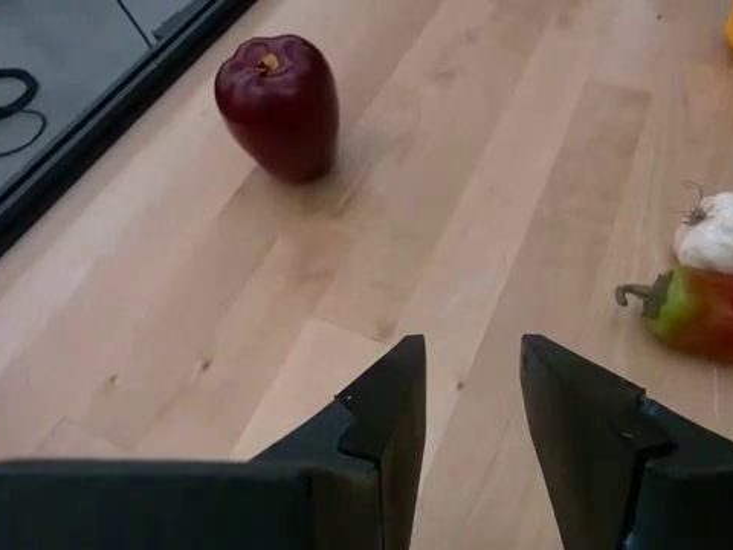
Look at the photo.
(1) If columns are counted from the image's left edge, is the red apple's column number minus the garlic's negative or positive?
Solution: Negative.
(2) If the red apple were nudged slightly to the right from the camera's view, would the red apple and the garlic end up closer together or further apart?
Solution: Closer together.
